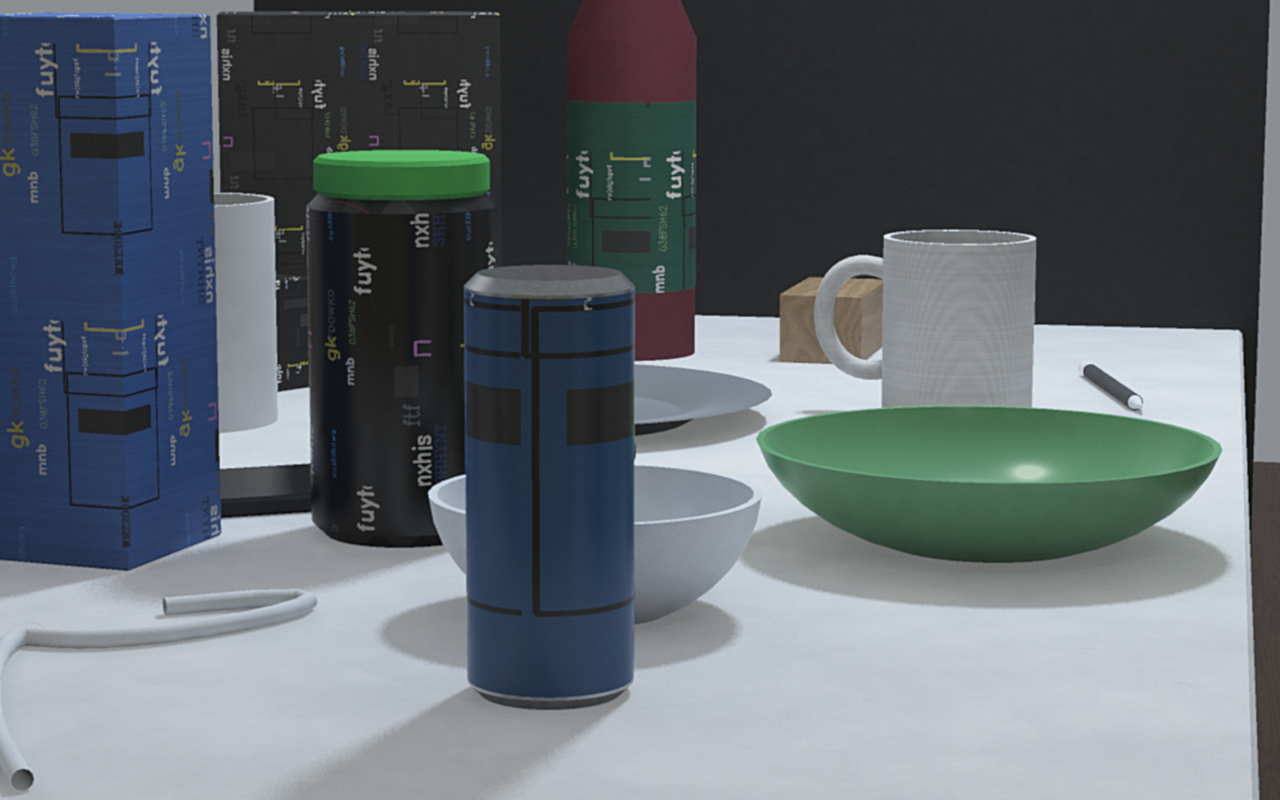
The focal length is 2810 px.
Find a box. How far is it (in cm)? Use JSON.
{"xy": [107, 289], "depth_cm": 105.4}
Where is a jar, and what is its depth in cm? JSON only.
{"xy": [390, 335], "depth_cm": 109.4}
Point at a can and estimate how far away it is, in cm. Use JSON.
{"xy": [549, 484], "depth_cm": 85.7}
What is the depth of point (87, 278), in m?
1.057
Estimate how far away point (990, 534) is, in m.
1.050
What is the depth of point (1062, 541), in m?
1.058
